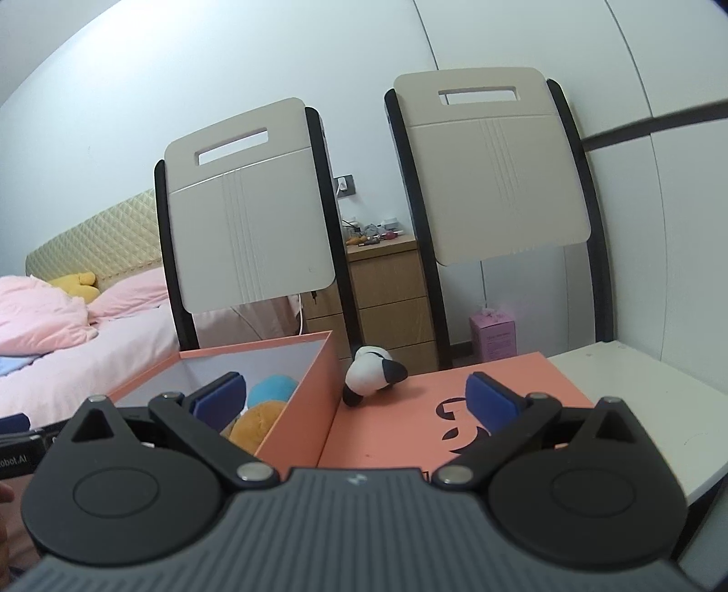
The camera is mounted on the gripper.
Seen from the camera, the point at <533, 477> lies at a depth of 50mm.
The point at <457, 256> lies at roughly 503mm from the camera.
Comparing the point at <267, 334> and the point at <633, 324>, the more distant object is the point at <267, 334>.
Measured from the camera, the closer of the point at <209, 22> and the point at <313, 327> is the point at <313, 327>.
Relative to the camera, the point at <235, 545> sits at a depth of 37mm.
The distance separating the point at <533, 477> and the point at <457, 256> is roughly 479mm.
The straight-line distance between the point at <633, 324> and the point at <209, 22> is 2083mm.
